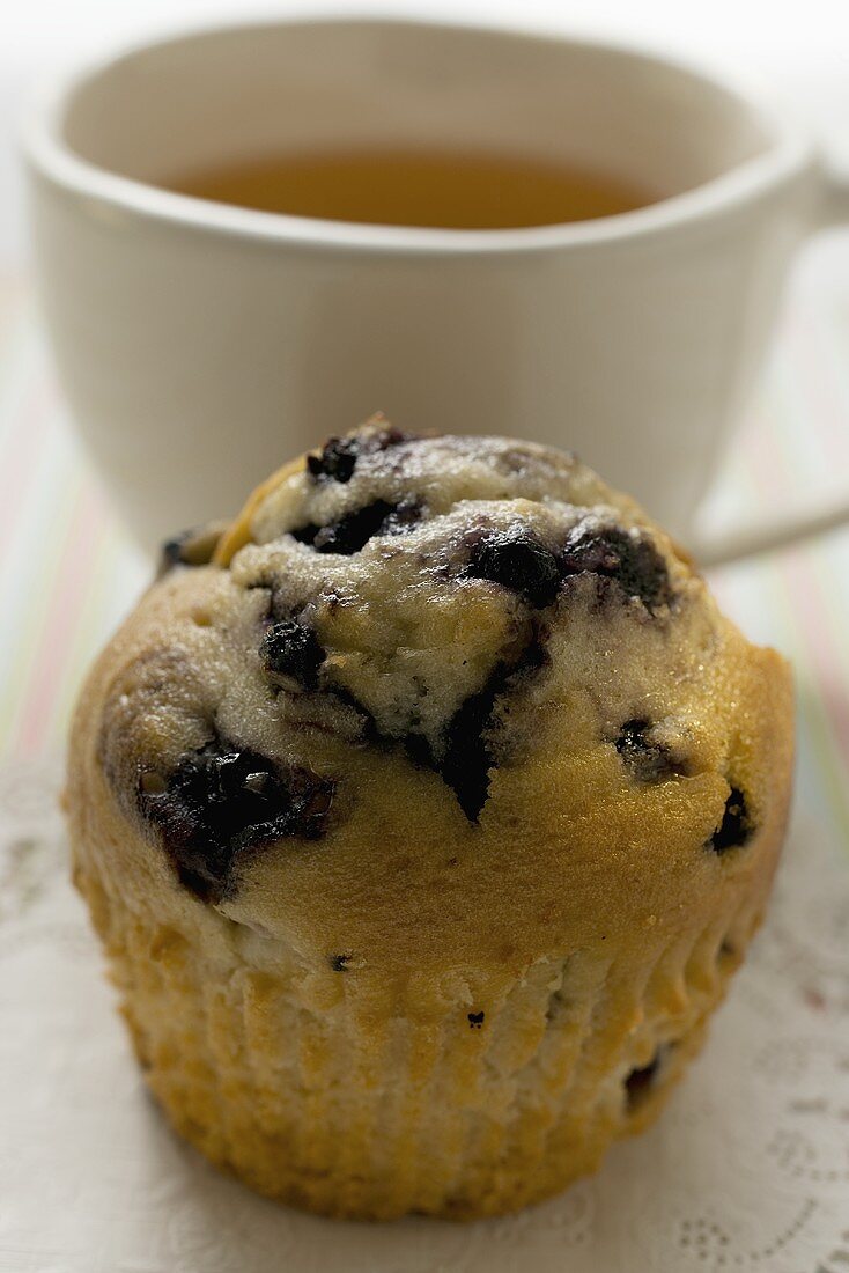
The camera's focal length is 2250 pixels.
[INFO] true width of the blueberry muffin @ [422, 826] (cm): 6.7
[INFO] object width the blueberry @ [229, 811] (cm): 1.6
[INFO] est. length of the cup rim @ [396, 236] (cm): 9.3
